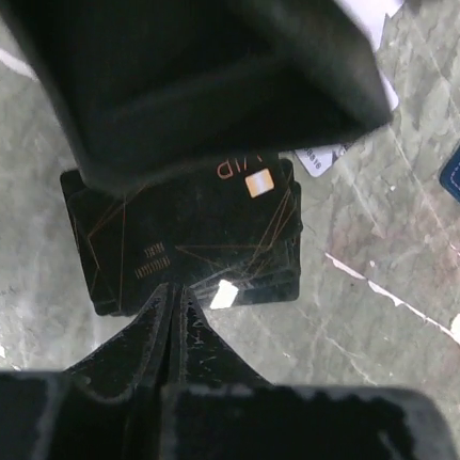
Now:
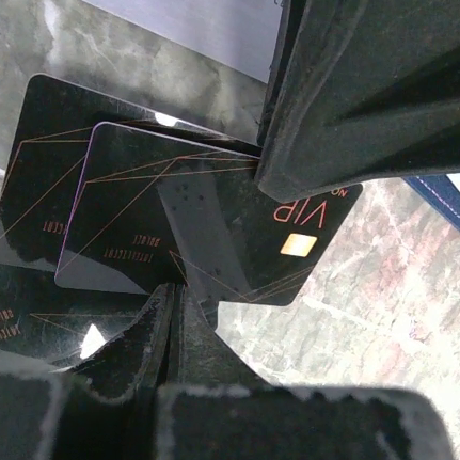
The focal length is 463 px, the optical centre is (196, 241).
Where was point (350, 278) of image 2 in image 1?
[408, 270]
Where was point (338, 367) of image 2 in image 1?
[404, 359]
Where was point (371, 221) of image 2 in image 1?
[422, 221]
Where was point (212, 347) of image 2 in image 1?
on the gripper
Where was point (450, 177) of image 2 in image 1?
out of view
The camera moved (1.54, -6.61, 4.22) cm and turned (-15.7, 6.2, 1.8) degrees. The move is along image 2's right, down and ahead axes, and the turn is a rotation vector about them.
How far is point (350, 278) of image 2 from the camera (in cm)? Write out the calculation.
Match in image 1: (408, 270)
Lens distortion: small
Corrected for the turn = (408, 270) rotated by (15.7, -6.2, -1.8) degrees = (353, 137)
Parallax in y = 137 - 278 = -141 px
Pixels from centre = 137 - 241 = -104 px
Depth = (focal length * move down - pixels from centre * move ahead) / parallax = (463 * (-6.61) - (-104) * 4.22) / (-141) = (-3060.43 - (-438.88)) / (-141) = -2621.55 / (-141) = 18.6 cm
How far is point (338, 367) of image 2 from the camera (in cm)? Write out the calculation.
Match in image 1: (404, 359)
Lens distortion: small
Corrected for the turn = (404, 359) rotated by (15.7, -6.2, -1.8) degrees = (343, 222)
Parallax in y = 222 - 367 = -145 px
Pixels from centre = 222 - 241 = -19 px
Depth = (focal length * move down - pixels from centre * move ahead) / parallax = (463 * (-6.61) - (-19) * 4.22) / (-145) = (-3060.43 - (-80.18)) / (-145) = -2980.25 / (-145) = 20.6 cm
